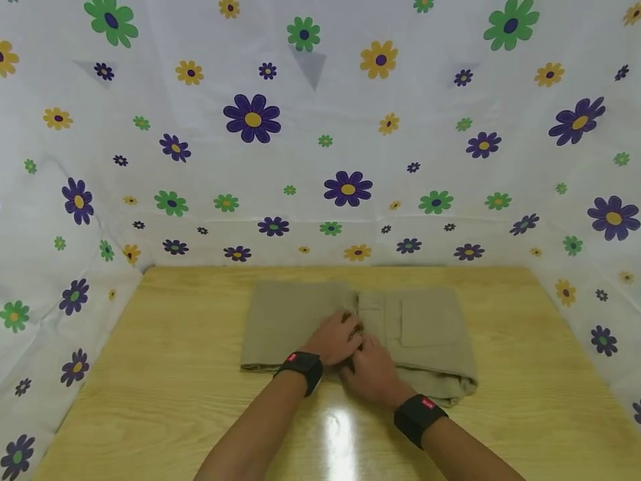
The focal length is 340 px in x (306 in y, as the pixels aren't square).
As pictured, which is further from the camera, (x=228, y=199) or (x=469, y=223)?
(x=469, y=223)

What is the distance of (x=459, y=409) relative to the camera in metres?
0.613

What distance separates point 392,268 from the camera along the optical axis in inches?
35.26

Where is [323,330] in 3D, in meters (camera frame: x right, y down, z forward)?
(0.006, 0.198, 0.671)

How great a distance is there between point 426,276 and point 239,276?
47.8 cm

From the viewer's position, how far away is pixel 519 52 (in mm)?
529

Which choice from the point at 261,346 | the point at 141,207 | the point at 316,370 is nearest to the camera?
the point at 316,370

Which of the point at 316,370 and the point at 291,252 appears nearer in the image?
the point at 316,370

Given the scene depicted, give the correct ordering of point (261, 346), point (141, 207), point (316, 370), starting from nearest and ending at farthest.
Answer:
point (316, 370) < point (261, 346) < point (141, 207)

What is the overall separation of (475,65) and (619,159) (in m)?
0.310

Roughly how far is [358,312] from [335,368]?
145mm

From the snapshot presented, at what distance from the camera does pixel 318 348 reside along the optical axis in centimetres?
63.5

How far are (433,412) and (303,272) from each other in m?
0.472

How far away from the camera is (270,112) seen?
1.952ft

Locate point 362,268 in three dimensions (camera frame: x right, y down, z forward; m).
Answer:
(0.111, 0.083, 0.893)

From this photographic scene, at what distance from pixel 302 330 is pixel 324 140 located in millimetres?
427

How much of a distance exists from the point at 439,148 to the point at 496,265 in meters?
0.423

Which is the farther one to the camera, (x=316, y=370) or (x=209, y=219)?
(x=209, y=219)

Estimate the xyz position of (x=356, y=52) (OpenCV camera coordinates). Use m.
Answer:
(0.055, -0.316, 0.516)

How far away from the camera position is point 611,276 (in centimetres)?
62.3

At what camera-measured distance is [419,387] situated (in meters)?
0.628

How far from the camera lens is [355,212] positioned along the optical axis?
2.465 feet

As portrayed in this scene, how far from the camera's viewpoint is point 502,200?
28.63 inches
